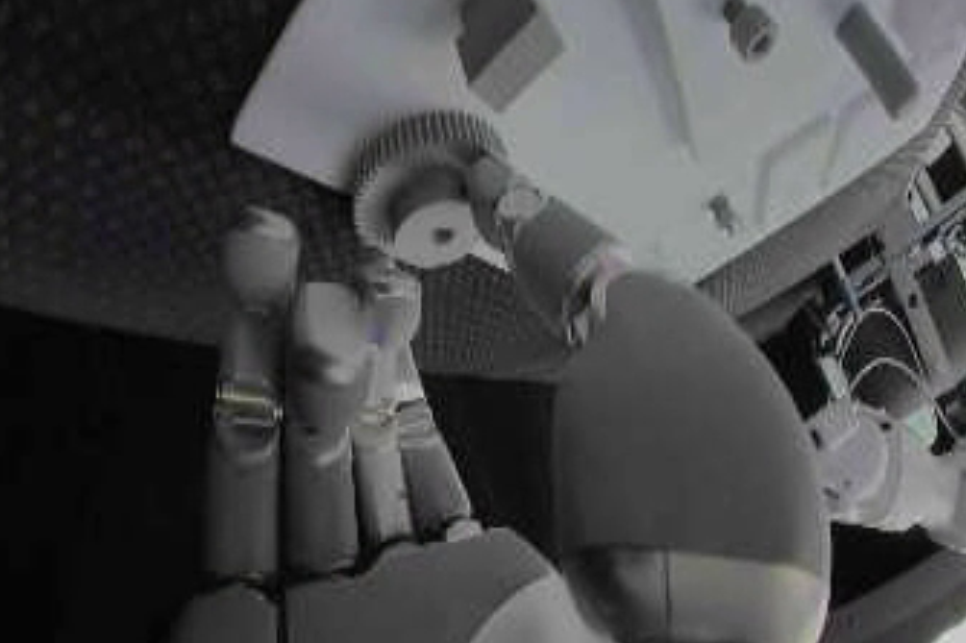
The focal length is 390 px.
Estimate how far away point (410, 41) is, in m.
0.096
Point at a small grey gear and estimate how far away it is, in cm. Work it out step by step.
Location: (428, 145)
Endpoints: (355, 222), (471, 114)
Apparent size = sqrt((471 - 355)**2 + (222 - 114)**2) = 158 px
Actual size ~ 5.0 cm
Distance = focal length * actual size / apparent size = 390 * 5.0 / 158 = 12.3 cm
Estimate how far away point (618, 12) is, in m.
0.102
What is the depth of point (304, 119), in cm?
10.6
